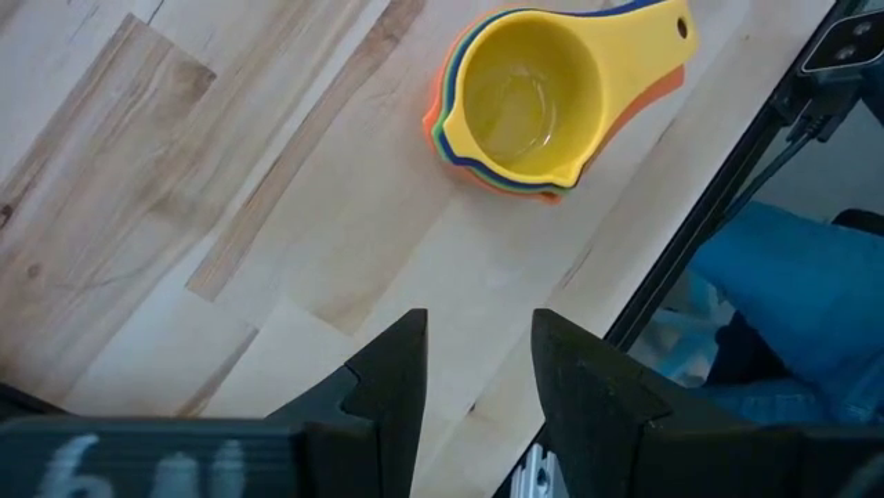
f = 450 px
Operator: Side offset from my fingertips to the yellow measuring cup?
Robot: right: 4.3 cm
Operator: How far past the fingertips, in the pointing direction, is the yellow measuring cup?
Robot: approximately 13.0 cm
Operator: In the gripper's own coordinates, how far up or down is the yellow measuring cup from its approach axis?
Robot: up: 6.4 cm
